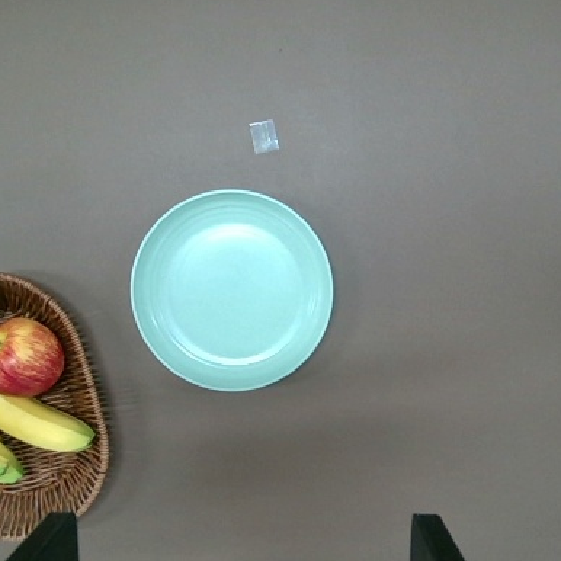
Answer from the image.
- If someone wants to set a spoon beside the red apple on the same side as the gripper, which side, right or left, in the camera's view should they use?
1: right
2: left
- 1
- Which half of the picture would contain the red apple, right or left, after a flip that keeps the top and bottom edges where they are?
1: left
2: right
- 2
